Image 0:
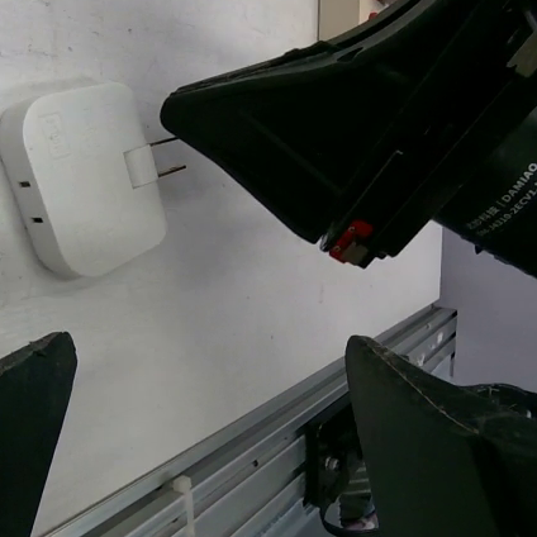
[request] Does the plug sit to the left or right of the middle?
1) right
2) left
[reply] 2
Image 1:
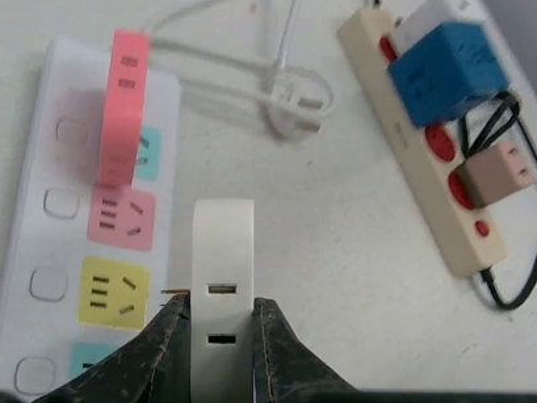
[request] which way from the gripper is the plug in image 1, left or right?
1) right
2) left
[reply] 1
